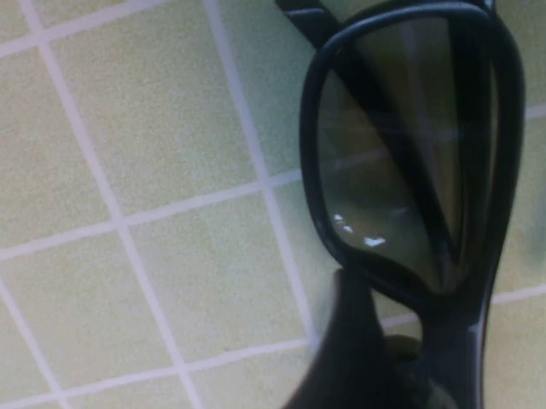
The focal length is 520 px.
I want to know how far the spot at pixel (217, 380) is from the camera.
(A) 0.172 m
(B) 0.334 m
A

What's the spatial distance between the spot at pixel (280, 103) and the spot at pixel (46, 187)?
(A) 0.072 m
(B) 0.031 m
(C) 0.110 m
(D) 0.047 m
A

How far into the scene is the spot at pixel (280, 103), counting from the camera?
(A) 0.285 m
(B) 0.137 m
B

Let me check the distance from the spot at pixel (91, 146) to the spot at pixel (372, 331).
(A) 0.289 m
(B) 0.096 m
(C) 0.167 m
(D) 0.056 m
B

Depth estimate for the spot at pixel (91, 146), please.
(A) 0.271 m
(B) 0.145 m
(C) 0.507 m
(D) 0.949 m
B

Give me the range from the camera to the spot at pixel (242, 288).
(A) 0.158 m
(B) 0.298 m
A

